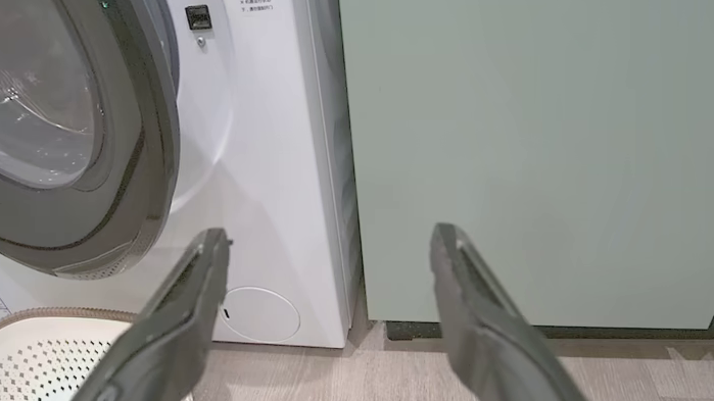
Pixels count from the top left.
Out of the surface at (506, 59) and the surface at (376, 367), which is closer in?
surface at (506, 59)

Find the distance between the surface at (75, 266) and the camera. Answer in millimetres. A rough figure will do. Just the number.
539

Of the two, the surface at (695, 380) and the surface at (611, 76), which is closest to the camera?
surface at (611, 76)

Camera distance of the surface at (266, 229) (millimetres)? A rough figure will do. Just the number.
585

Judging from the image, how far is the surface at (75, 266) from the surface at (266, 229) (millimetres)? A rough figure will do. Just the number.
215

